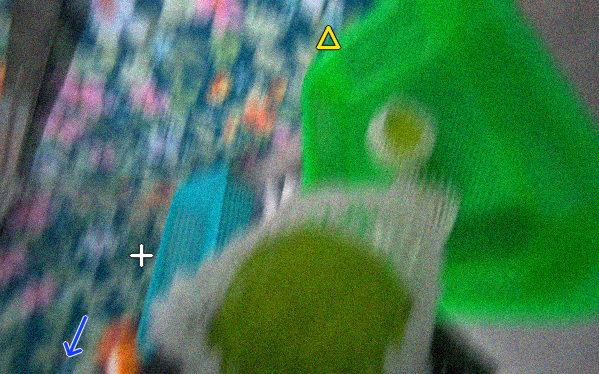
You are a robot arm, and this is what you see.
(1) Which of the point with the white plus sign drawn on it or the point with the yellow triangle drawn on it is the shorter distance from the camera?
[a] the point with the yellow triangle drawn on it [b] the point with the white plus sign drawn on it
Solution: [a] the point with the yellow triangle drawn on it
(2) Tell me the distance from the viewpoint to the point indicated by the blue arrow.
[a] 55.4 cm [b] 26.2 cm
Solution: [a] 55.4 cm
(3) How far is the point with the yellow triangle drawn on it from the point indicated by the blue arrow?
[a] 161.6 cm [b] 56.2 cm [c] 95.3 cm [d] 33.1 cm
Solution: [c] 95.3 cm
